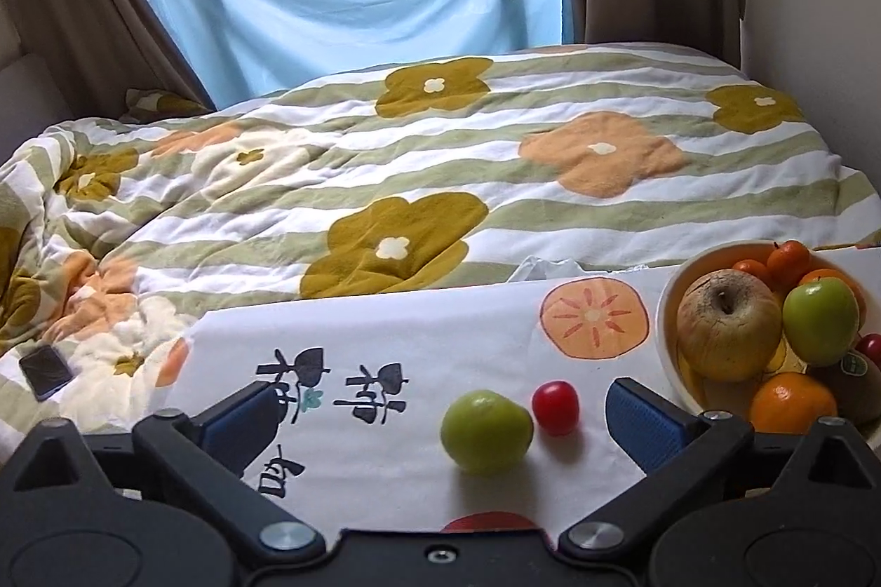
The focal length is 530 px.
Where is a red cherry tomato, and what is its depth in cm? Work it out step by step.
Position in the image: (556, 406)
Endpoints: (552, 380), (560, 437)
Size in the image = √((560 − 552)² + (437 − 380)²) = 58 px
Real size ≈ 3.7 cm
Distance from the camera = focal length × real size / size in the image = 530 × 3.7 / 58 = 33.8 cm
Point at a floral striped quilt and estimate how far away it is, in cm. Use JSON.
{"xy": [451, 174], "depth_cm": 90.1}
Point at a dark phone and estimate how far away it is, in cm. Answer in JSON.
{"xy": [45, 371], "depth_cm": 69.4}
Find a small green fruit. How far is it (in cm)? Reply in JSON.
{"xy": [486, 432], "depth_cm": 28.4}
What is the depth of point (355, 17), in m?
1.478
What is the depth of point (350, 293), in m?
0.743
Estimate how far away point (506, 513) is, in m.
0.286
